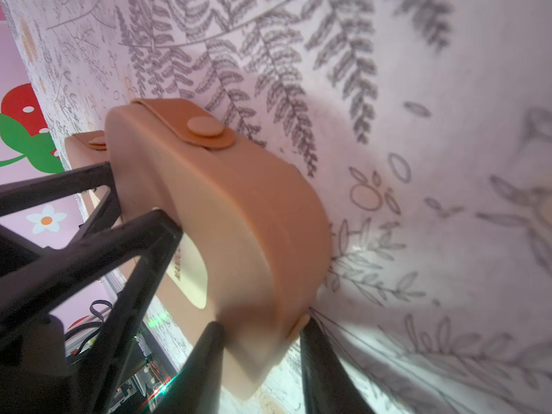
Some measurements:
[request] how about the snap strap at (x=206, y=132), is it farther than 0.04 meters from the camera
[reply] Yes.
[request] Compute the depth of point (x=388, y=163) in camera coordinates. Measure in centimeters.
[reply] 5.7 centimeters.
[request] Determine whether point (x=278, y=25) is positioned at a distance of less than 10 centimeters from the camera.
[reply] Yes.
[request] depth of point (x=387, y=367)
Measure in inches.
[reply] 3.2 inches.
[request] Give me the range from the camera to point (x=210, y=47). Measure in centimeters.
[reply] 8.0 centimeters.
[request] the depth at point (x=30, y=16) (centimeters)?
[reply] 21.6 centimeters.
